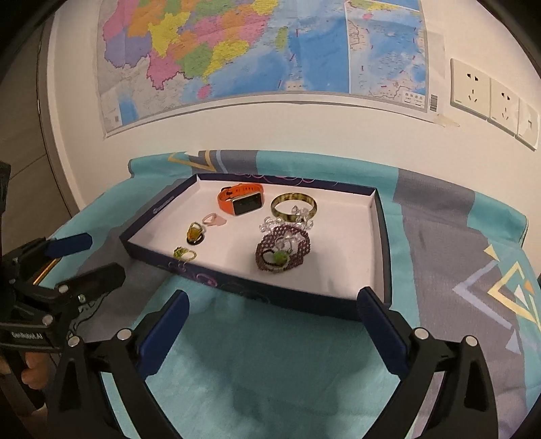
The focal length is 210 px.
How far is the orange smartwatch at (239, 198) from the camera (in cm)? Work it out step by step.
True span ≈ 6.2 cm
Opposite edges: (219, 204), (263, 193)
Apparent span = √((263 - 219)² + (204 - 193)²) = 45 px
Distance from the camera = focal length · true span / apparent span = 210 · 6.2 / 45 = 28.9 cm
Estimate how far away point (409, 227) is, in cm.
23.1
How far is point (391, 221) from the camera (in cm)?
24.4
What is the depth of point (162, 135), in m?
0.432
